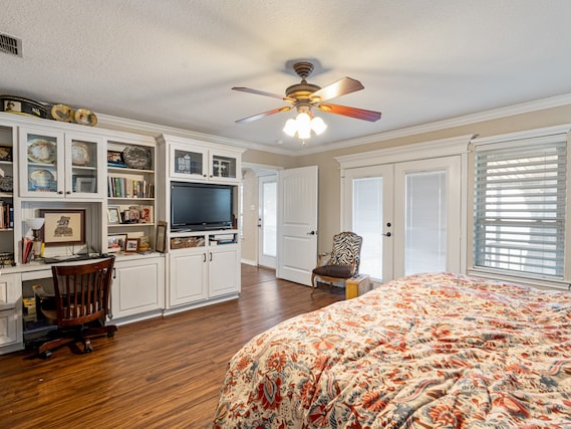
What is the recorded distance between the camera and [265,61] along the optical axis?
2279mm

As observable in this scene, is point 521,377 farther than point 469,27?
No

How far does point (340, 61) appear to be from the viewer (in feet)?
7.37

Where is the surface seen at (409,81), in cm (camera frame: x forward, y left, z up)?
(259, -111, 118)

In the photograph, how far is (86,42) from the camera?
6.90ft

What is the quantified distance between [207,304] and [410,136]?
3.72 m

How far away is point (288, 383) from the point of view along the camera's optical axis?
1.12 meters

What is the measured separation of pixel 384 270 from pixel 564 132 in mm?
2613

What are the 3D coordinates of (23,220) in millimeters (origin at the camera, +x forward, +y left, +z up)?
(3224, 2721, -63)

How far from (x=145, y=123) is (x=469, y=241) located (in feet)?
14.5

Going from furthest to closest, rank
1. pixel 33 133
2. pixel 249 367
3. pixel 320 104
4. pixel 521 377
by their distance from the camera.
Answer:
pixel 33 133 > pixel 320 104 > pixel 249 367 > pixel 521 377

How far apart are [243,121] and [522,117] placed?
3.05 metres

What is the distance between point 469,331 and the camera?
1.31 m

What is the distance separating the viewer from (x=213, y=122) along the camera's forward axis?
3924mm

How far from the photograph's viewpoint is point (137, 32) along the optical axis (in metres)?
1.97

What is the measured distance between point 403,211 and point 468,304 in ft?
8.48

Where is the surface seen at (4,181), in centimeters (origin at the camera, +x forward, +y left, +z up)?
(307, 277, 33)

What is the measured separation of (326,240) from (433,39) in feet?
12.1

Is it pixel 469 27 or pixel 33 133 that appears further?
pixel 33 133

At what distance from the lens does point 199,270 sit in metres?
4.06

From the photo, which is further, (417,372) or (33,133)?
(33,133)

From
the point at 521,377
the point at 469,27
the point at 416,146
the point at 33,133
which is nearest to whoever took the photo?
the point at 521,377

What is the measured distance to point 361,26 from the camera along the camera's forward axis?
71.4 inches
